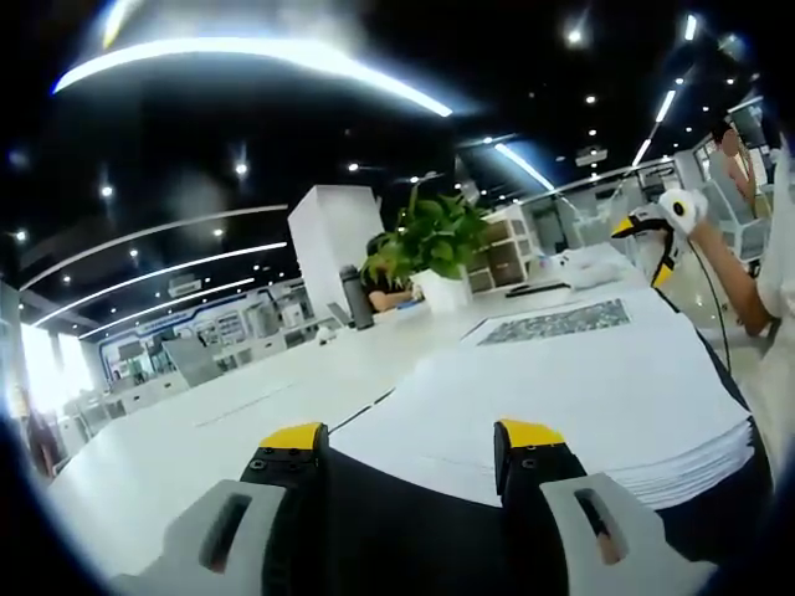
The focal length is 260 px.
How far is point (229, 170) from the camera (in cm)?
252.5
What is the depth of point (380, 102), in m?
2.515
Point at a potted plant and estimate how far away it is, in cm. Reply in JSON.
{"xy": [437, 239], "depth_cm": 63.6}
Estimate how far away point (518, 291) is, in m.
0.629
